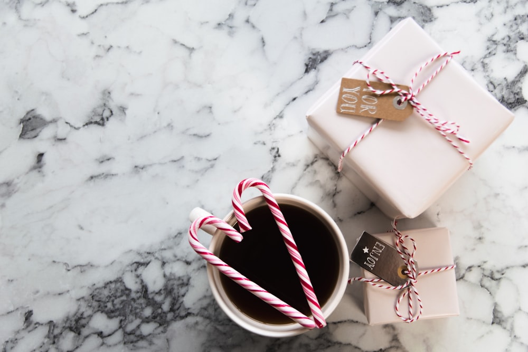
(1) Can you measure the white ceramic mug at pixel (227, 300) to pixel (77, 102)?
Solution: About 22.1cm apart.
(2) Please compute the straight-line distance between pixel (35, 48) and the red and white striped candy cane at pixel (285, 237).
Solution: Straight line: 28.0cm.
(3) Which is farther out, pixel (77, 102) or the red and white striped candy cane at pixel (285, 237)?
Solution: Pixel (77, 102) is deeper.
